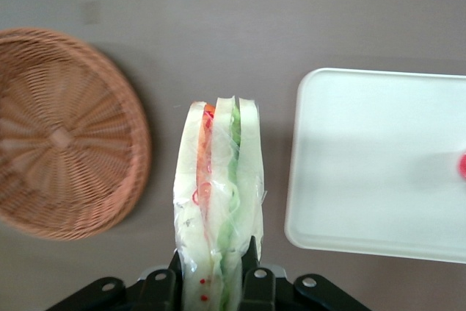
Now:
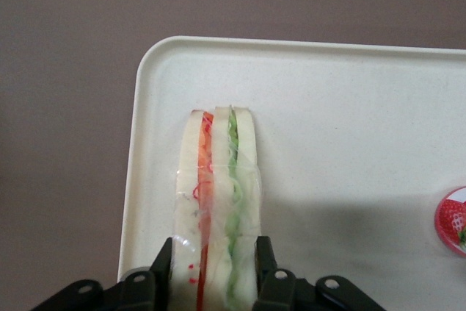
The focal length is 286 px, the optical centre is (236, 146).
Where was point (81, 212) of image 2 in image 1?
hidden
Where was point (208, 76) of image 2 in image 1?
[338, 88]
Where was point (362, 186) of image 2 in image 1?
[422, 148]
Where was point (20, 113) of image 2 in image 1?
hidden
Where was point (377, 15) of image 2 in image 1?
[441, 51]
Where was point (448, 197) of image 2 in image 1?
[465, 153]
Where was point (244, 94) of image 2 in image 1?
[359, 99]
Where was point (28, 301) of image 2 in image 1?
hidden
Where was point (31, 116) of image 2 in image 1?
hidden
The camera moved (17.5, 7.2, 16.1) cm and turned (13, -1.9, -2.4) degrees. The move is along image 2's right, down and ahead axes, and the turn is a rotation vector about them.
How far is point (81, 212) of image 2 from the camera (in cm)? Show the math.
In image 1: hidden, so can't triangulate
Depth by eye: about 24.2 cm
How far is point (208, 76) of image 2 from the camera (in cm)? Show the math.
In image 1: (338, 88)
Lens distortion: small
Without the rotation = (338, 88) rotated by (-13, 1.9, 2.4) degrees = (348, 158)
Shift in x = 348 - 208 = 140 px
Pixels from centre = 348 - 236 = 112 px
Depth = (focal length * move right - pixels from centre * move ahead) / shift = (286 * 17.5 - 112 * 16.1) / 140 = (5005 - 1803.2) / 140 = 3201.8 / 140 = 22.9 cm
